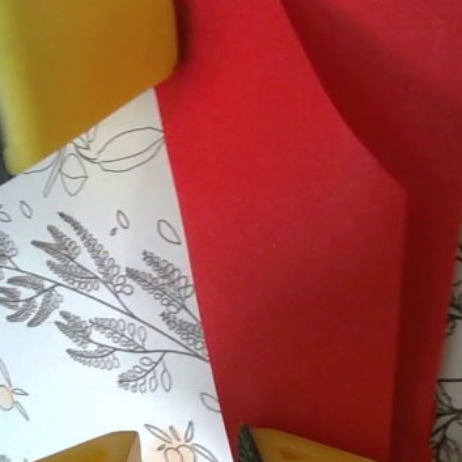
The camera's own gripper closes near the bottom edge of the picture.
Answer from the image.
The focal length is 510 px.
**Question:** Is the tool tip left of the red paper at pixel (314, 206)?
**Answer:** yes

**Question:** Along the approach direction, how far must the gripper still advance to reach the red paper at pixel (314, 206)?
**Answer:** 1.0 cm in the pointing direction.

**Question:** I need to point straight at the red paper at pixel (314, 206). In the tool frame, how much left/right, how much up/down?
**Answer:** It's 2.0 cm to the right and 4.4 cm up in the gripper's frame.

